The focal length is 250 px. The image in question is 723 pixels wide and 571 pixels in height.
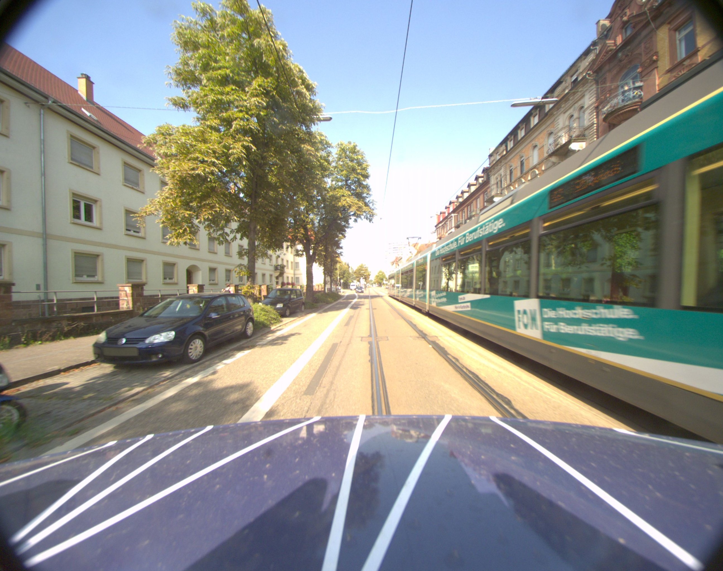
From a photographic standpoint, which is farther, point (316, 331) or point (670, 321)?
point (316, 331)

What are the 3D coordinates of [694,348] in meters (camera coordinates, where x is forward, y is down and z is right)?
(1.99, 0.47, 2.60)

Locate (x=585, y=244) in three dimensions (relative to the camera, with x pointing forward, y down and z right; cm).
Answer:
(301, -51, 264)

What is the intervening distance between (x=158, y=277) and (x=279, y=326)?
13.0 meters

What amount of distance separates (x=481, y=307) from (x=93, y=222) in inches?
772

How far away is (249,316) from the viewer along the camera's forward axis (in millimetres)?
8162

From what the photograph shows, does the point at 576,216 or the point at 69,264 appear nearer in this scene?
the point at 576,216

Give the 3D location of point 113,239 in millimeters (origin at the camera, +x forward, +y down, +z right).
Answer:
(14780, -2846, -14517)

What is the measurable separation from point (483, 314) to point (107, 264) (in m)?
19.4

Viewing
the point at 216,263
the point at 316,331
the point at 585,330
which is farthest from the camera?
the point at 216,263

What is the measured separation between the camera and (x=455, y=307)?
7489mm

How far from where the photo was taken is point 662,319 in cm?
228

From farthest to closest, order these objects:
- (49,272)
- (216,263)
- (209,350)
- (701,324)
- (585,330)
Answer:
(216,263) → (49,272) → (209,350) → (585,330) → (701,324)

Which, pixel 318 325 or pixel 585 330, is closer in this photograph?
pixel 585 330

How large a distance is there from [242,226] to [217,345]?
18.6ft

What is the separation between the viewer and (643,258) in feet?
15.1

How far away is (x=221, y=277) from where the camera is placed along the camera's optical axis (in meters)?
25.6

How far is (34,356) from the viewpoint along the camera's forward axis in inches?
239

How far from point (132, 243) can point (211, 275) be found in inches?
327

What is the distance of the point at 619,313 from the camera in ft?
9.13

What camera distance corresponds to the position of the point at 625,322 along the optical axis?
261 cm

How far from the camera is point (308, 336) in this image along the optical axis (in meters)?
8.80

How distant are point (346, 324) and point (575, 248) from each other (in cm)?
855
